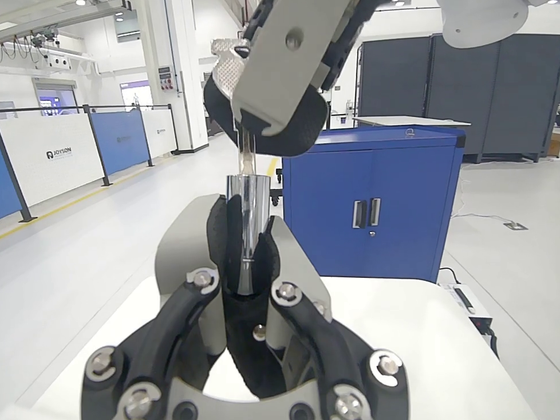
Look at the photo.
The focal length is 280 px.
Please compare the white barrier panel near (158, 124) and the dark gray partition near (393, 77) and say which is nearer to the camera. The dark gray partition.
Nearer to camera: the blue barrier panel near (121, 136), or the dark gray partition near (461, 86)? The dark gray partition.
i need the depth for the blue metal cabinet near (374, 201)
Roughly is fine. 39 inches.
